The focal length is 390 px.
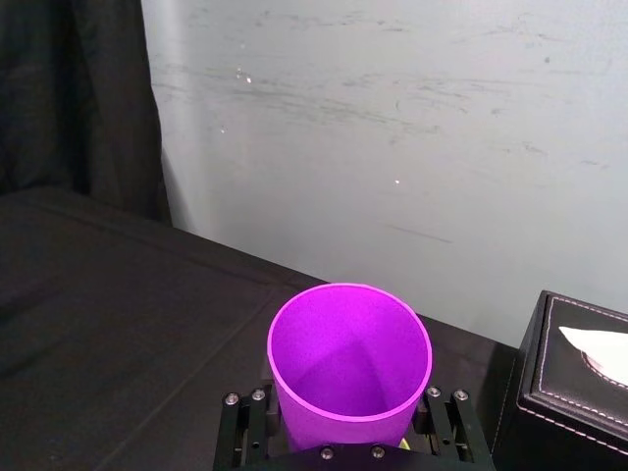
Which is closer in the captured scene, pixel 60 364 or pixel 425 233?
pixel 60 364

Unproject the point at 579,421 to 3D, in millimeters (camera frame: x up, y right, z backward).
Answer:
(-106, 154, -225)

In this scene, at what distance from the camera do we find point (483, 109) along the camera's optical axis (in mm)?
546

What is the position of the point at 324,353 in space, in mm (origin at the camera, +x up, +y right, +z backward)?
(-52, 3, -178)

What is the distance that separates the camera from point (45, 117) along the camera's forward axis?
68.4 centimetres

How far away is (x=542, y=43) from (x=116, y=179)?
0.79m

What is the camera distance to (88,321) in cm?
42.6

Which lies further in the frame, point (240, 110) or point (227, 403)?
point (240, 110)

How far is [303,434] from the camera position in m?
0.14

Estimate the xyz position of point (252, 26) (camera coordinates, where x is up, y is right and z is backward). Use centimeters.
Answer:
(38.1, -11.5, -67.7)

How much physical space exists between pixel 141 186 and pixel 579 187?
0.78 metres

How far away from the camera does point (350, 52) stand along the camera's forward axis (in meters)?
0.61

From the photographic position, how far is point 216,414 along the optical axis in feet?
1.09

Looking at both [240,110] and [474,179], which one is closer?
[474,179]

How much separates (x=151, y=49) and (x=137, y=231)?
1.505 ft

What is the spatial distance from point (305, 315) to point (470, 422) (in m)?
0.08

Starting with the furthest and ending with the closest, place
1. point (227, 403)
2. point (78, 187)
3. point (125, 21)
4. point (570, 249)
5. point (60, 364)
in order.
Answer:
point (78, 187) → point (125, 21) → point (570, 249) → point (60, 364) → point (227, 403)

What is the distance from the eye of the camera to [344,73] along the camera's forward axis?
629 millimetres

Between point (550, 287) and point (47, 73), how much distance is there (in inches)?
35.86

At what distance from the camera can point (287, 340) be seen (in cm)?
16.4

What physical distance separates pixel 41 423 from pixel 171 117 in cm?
72.4

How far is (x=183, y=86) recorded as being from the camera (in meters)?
0.83

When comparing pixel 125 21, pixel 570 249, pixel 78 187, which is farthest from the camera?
pixel 78 187
